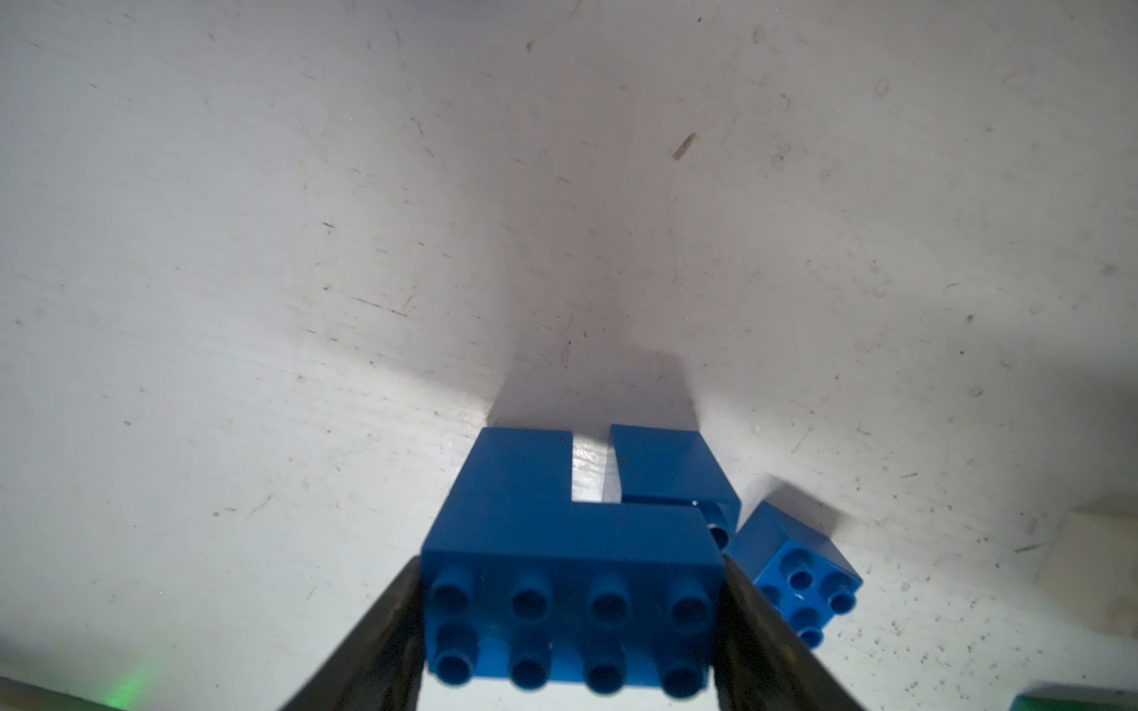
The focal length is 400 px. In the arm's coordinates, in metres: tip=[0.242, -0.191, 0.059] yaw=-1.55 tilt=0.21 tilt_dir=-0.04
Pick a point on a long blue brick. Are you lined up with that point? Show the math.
Long blue brick: pixel (555, 528)
Going straight down, the gripper lands at: (566, 572)
Offset right in the image ≈ -0.003 m
Offset up in the image ≈ 0.015 m
Image right, in the arm's axes = (cos(yaw), sin(yaw)) = (cos(-1.55), sin(-1.55)) = (0.021, -1.000)
Image up, in the arm's axes = (-sin(yaw), cos(yaw)) = (1.000, 0.021)
Move = offset right · image right + offset up · image up = -0.003 · (0.021, -1.000) + 0.015 · (1.000, 0.021) = (0.015, 0.003) m
Goal = tip + move = (0.242, -0.191) + (0.015, 0.003) = (0.257, -0.188) m
Distance to move = √(0.015² + 0.003²) = 0.015 m
Lined up (within 0.02 m)? 0.015 < 0.02, so yes
